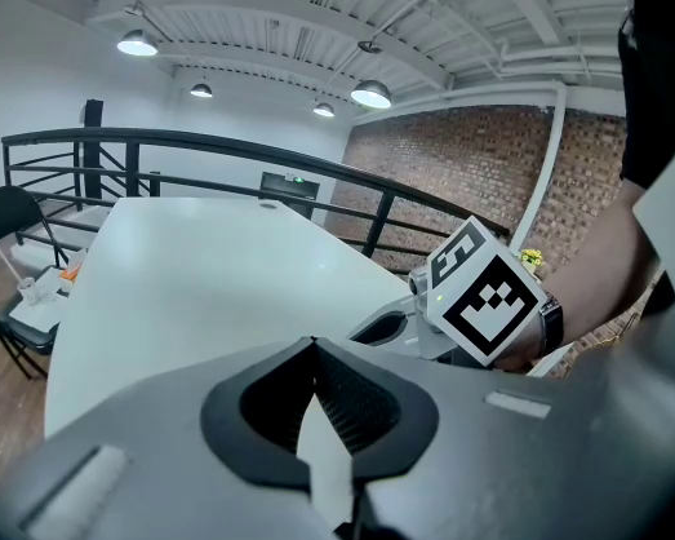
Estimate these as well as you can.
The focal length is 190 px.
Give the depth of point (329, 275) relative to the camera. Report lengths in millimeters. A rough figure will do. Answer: 412 mm
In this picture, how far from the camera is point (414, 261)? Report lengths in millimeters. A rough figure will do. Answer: 2837 mm
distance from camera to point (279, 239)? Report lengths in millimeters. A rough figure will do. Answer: 479 mm
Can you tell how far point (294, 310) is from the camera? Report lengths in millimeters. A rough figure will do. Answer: 293 mm
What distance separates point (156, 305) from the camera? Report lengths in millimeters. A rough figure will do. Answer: 195 mm
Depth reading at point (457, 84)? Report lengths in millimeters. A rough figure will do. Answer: 1871 mm
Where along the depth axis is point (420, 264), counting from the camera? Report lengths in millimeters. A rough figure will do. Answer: 2755 mm
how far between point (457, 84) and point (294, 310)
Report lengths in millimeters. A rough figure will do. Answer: 3659 mm
